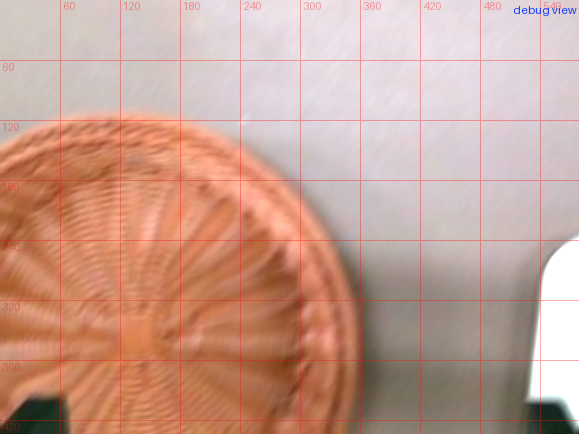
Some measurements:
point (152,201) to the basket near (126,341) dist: 9.5 cm
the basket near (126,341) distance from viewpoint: 53.4 cm
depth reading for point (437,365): 51.9 cm
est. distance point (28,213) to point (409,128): 26.0 cm
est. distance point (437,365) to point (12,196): 29.9 cm
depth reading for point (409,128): 50.6 cm
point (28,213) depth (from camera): 53.4 cm
